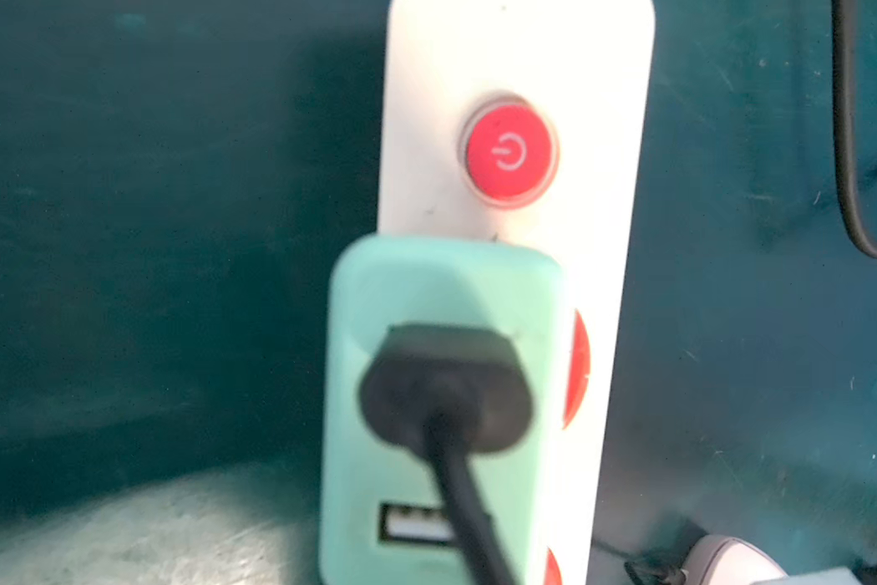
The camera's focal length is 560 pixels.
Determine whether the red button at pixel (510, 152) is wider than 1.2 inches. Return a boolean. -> false
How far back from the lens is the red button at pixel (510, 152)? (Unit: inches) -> 3.5 inches
